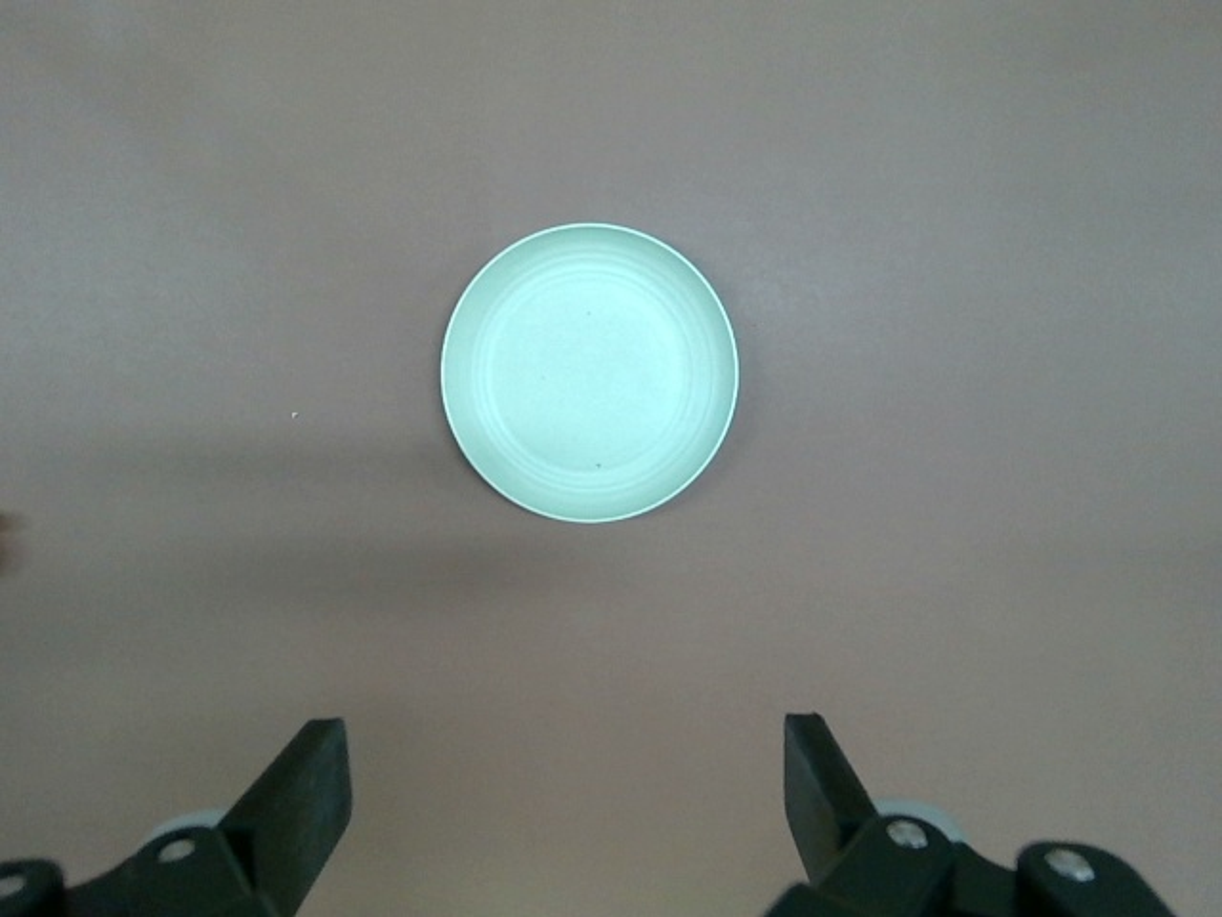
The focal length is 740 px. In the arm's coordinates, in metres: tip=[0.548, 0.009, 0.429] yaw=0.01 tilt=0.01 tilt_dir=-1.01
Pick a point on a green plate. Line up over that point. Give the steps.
Green plate: pixel (587, 371)
Going straight down, the gripper lands at: (593, 470)
Gap right in the picture ≈ -0.003 m
Gap up in the picture ≈ 0.077 m
Picture right, in the arm's axes = (cos(yaw), sin(yaw)) = (cos(0.01), sin(0.01)) = (1.000, 0.010)
Picture up, in the arm's axes = (-sin(yaw), cos(yaw)) = (-0.010, 1.000)
Move = gap right * picture right + gap up * picture up = -0.003 * (1.000, 0.010) + 0.077 * (-0.010, 1.000) = (-0.004, 0.077) m
Goal = tip + move = (0.548, 0.009) + (-0.004, 0.077) = (0.544, 0.086) m
Distance to move = sqrt((-0.004)^2 + 0.077^2) = 0.077 m
Already lined up (within 0.02 m)? 0.077 >= 0.02, so no
